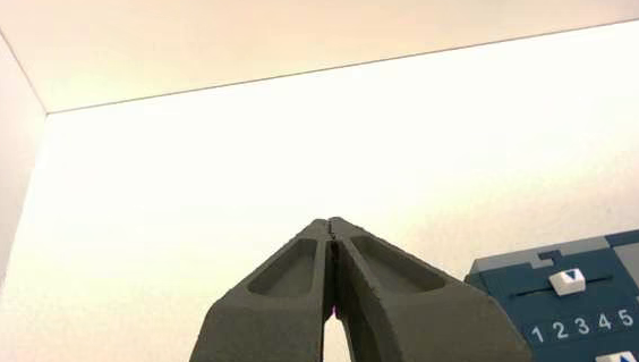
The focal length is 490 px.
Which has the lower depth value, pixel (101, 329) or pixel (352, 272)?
pixel (352, 272)
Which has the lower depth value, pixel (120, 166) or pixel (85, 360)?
pixel (85, 360)
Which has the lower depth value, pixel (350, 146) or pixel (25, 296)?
pixel (25, 296)
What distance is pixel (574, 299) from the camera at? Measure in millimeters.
344 mm
